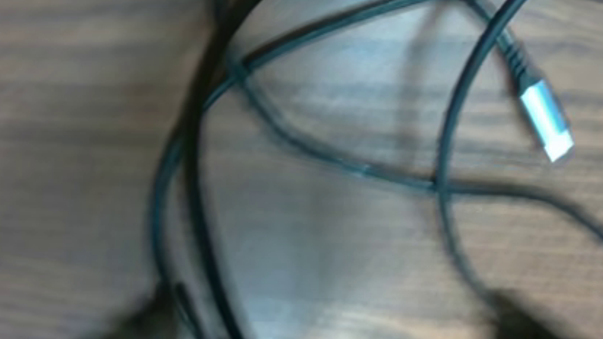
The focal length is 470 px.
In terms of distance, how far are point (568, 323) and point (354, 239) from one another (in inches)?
4.02

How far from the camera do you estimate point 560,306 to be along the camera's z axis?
0.624 feet

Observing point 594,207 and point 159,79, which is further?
point 594,207

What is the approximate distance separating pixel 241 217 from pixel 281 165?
24 millimetres

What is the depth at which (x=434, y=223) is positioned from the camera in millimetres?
177

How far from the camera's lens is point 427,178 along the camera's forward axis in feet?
0.562

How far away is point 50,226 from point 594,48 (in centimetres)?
20.2

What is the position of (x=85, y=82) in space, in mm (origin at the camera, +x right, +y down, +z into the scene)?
(-69, -28, 156)

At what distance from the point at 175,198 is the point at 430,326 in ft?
0.363

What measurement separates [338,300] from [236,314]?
38mm

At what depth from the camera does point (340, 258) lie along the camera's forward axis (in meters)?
0.178

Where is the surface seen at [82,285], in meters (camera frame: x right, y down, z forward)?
(-0.077, 0.041, 0.176)

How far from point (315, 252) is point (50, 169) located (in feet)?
0.309

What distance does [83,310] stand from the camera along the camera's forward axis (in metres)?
0.178

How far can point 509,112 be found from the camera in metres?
0.166

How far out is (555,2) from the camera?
15.5 centimetres

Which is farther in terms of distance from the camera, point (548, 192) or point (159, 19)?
point (548, 192)

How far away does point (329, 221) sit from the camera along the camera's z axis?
0.571 feet

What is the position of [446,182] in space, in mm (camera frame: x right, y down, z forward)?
(53, 5, 171)

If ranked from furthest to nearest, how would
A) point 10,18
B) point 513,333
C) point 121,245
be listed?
point 121,245 → point 10,18 → point 513,333

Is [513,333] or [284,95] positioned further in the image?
[284,95]

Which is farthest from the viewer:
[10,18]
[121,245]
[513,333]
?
[121,245]

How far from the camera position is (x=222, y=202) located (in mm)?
170
